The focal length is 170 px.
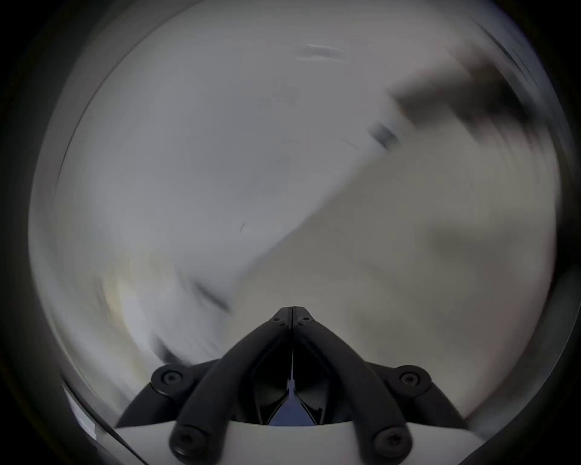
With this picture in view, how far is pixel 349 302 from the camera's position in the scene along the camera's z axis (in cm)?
42.9

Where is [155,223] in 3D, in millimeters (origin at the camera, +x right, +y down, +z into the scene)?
(-1035, -75, 1050)

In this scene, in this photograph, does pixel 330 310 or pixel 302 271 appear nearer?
pixel 330 310

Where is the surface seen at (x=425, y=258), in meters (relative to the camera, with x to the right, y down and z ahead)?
(0.324, 0.061, 0.331)

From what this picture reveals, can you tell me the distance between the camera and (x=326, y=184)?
121.2cm

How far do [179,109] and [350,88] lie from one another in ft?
4.347

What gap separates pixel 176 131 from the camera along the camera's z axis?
0.904m

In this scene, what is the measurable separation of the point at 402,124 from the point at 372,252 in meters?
1.265

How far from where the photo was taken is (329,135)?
111.2 cm

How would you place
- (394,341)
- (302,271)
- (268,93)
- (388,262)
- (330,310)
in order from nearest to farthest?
(394,341), (388,262), (330,310), (302,271), (268,93)

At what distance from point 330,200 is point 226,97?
1035 millimetres

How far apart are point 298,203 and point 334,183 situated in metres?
0.310

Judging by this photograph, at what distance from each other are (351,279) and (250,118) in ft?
3.776

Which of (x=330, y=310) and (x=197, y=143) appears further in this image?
(x=197, y=143)

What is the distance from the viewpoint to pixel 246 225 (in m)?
1.194

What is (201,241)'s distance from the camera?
1.161 m

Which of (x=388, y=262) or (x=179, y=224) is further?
(x=179, y=224)

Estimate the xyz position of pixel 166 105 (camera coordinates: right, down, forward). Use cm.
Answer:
(-92.9, -95.1, 81.2)

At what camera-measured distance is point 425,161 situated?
551 mm

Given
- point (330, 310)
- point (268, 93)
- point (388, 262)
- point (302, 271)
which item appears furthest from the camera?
point (268, 93)

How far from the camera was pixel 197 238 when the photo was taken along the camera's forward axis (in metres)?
1.147

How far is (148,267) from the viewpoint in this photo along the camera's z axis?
1118mm

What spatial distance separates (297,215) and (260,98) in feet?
2.968
